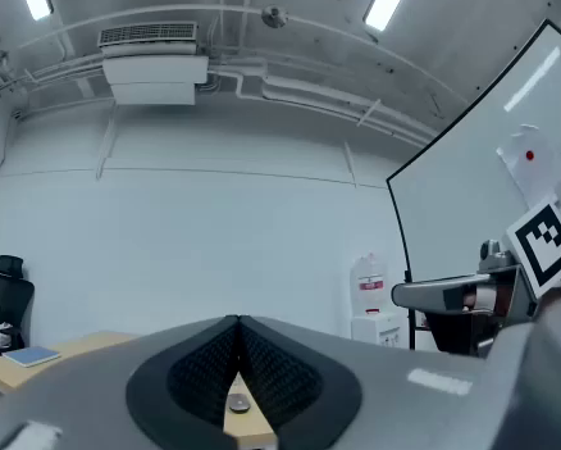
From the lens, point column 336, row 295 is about 157.3 cm away.
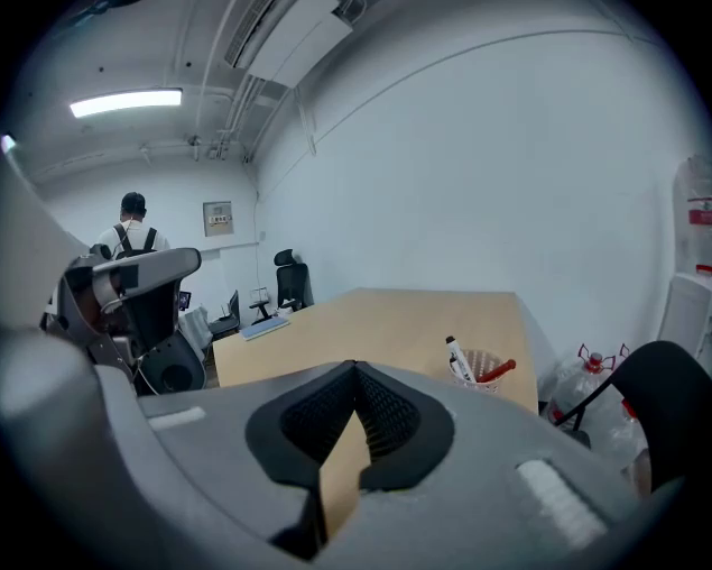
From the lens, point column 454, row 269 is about 80.1 cm away.
